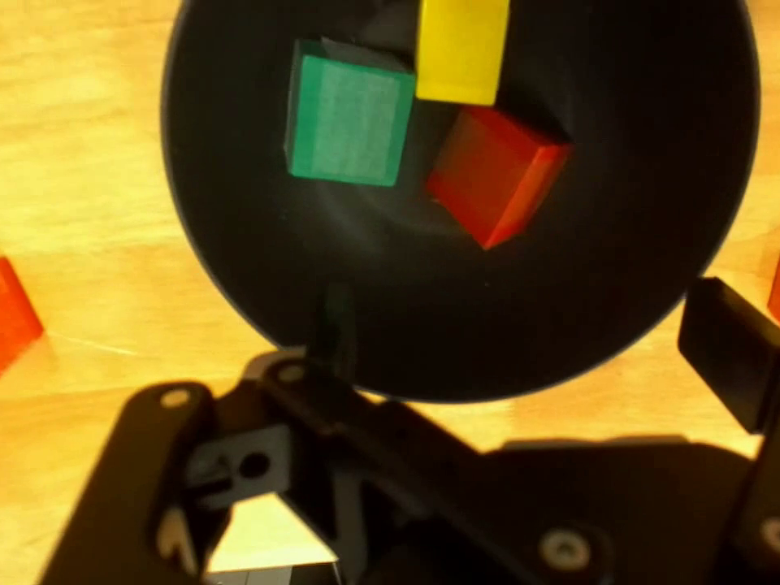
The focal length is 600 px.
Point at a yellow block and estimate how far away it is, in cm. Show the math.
Location: (462, 49)
Opposite edges: (417, 44), (502, 54)
Size in the image = √((502 − 417)² + (54 − 44)²) = 86 px
Actual size ≈ 2.7 cm
Distance = focal length × actual size / size in the image = 600 × 2.7 / 86 = 18.8 cm
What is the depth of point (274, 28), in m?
0.19
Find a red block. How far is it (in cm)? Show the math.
Location: (495, 175)
Opposite edges: (466, 230), (520, 122)
Size in the image = √((520 − 466)² + (230 − 122)²) = 121 px
Actual size ≈ 4.4 cm
Distance = focal length × actual size / size in the image = 600 × 4.4 / 121 = 21.8 cm
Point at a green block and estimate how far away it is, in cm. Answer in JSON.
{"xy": [352, 118], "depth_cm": 19.5}
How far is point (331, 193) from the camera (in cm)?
23.5
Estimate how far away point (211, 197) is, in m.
0.19
